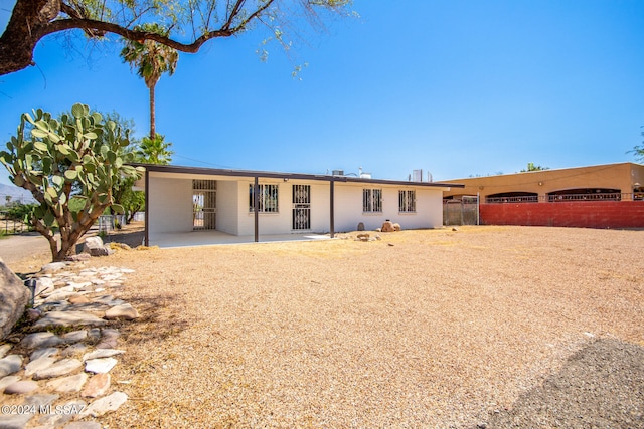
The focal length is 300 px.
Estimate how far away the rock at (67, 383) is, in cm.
225.2
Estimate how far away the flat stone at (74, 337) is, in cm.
300.2
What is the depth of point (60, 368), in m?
2.443
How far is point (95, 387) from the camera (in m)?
2.232
